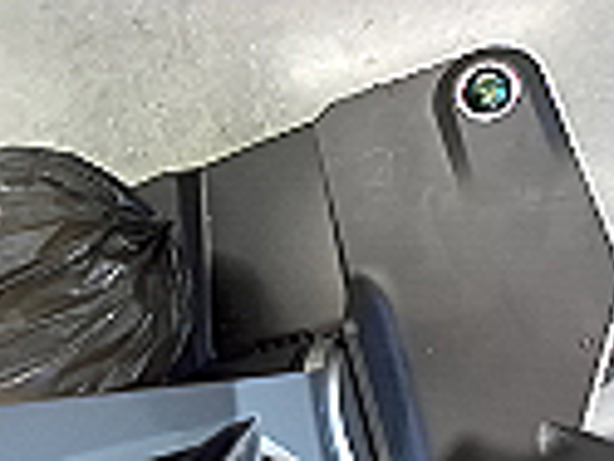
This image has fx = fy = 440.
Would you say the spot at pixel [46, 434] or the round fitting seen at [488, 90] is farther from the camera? the round fitting seen at [488, 90]
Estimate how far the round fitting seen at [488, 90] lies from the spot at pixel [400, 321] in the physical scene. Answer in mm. 222 millimetres
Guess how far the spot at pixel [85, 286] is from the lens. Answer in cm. 33.3 centimetres
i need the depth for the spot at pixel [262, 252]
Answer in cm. 52.0 centimetres
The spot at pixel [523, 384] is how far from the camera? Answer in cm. 34.9 centimetres
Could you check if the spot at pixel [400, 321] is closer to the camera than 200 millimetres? no
